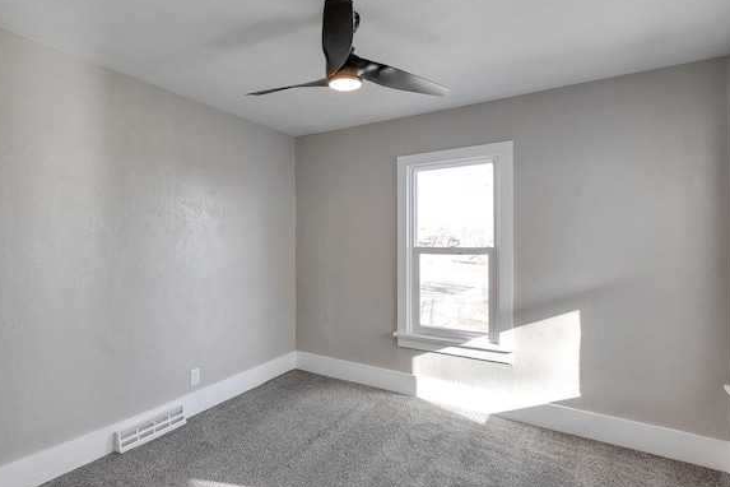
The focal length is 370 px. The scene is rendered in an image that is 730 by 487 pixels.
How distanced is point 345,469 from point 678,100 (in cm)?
304

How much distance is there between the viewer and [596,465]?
7.44 feet

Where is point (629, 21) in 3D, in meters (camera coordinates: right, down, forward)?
(1.31, -1.10, 1.88)

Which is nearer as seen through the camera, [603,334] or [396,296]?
[603,334]

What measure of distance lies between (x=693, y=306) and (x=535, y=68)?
1751mm

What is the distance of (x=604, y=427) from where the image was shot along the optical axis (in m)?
2.54

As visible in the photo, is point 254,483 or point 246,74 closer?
point 254,483

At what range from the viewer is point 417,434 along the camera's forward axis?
2605mm

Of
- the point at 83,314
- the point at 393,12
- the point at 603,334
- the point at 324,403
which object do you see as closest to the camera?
the point at 393,12

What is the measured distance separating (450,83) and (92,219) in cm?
252

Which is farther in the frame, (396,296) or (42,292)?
(396,296)

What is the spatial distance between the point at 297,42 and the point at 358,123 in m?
1.44

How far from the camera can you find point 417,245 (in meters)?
3.29

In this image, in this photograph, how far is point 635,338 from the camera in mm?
2453

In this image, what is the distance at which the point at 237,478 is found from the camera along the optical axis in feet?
6.76

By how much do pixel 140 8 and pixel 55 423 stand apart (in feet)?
7.50

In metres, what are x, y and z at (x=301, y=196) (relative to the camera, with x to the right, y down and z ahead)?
(-0.68, -0.49, 3.82)

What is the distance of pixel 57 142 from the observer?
6.72 ft

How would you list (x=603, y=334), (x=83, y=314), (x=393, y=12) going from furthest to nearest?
(x=603, y=334) → (x=83, y=314) → (x=393, y=12)

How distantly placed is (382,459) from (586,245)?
197cm

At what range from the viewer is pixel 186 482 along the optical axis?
2.01 meters

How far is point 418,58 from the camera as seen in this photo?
2.23 meters

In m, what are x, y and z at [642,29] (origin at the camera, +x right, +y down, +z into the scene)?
(1.43, -1.10, 1.96)
